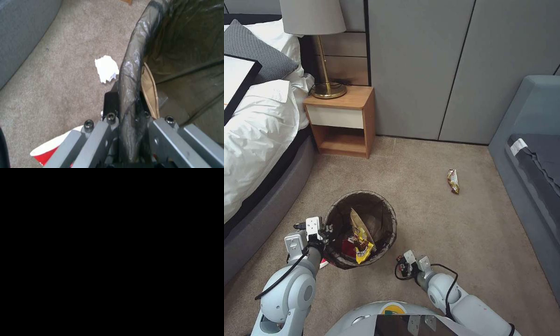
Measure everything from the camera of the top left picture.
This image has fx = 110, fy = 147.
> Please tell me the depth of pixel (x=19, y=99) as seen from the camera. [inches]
16.8
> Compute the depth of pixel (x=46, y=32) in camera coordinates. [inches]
22.1
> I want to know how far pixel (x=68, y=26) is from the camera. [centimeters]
60.1
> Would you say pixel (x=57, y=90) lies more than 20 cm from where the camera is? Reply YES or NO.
YES.
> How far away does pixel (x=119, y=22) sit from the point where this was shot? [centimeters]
67.3
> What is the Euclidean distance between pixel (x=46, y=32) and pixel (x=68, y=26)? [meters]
0.108
